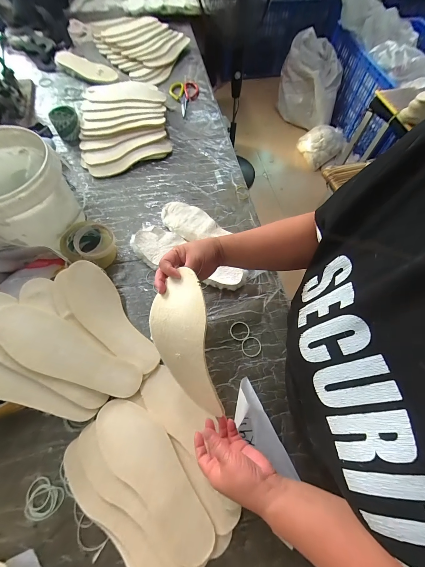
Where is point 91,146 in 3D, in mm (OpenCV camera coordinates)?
(-360, -406, 716)

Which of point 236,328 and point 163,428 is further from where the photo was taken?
point 236,328

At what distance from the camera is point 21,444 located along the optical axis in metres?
0.436

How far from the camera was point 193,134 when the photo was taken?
2.627 feet

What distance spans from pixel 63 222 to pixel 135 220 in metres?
0.174

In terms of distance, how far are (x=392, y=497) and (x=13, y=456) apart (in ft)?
1.868

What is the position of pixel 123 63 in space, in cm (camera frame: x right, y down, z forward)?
(-32.9, -81.1, 89.1)

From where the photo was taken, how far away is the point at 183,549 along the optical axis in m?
0.358

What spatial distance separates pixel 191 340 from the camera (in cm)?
36.9

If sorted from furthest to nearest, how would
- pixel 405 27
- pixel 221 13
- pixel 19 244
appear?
1. pixel 405 27
2. pixel 221 13
3. pixel 19 244

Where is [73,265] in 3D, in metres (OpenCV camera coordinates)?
(-0.284, -0.035, 0.492)

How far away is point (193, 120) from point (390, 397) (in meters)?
0.922

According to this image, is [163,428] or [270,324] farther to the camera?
[270,324]

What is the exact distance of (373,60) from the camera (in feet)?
5.025

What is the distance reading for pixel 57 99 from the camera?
2.686 ft

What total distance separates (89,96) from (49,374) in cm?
95.3

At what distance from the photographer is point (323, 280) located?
10.59 inches

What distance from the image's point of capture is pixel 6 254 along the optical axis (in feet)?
1.638

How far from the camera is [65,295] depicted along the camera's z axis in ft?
1.558

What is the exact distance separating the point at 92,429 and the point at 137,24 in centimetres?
139.4

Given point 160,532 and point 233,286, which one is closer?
point 160,532

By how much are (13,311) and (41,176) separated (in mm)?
252

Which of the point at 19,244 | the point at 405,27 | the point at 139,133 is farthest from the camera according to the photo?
the point at 405,27
